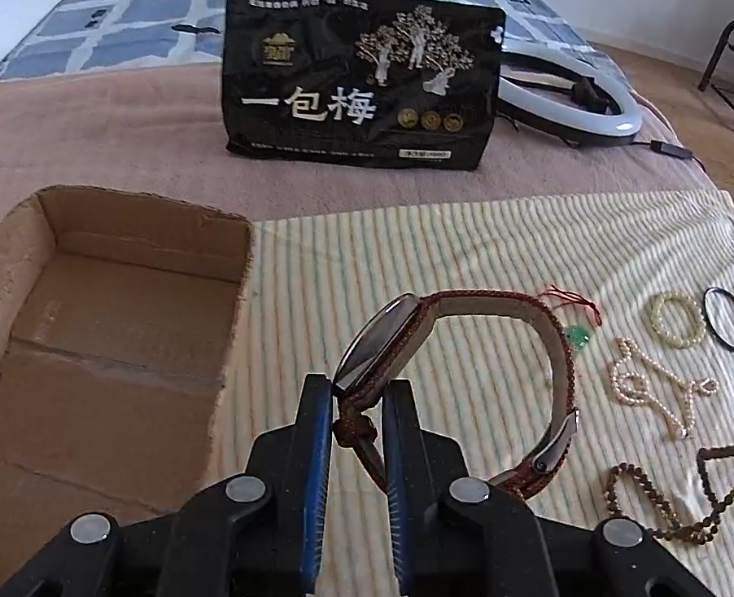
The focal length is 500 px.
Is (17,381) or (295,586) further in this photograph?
(17,381)

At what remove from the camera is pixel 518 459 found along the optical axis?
0.937 ft

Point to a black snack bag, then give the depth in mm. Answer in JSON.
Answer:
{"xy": [360, 81], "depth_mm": 394}

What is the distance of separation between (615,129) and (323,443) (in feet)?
1.772

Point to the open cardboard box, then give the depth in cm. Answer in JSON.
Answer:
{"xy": [67, 370], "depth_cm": 26.9}

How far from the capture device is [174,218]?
11.65 inches

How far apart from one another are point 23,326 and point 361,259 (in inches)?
9.66

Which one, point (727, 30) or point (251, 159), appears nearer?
point (251, 159)

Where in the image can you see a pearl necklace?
[661,387]

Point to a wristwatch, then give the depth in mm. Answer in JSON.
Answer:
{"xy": [384, 350], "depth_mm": 120}

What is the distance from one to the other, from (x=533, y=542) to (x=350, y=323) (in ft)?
0.868

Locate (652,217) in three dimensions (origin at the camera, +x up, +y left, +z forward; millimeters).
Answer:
(78, -292, 450)

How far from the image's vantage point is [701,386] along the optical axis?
327mm

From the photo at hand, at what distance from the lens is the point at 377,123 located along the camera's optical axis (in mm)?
410

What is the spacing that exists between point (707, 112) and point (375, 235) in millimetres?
1794

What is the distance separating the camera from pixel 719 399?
0.325 m

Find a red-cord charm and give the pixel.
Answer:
(579, 341)

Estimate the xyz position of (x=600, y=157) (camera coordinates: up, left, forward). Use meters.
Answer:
(0.155, -0.265, 0.509)

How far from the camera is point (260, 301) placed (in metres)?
0.332

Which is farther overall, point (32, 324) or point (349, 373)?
point (32, 324)

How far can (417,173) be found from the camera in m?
0.443

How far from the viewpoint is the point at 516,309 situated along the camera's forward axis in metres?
0.132
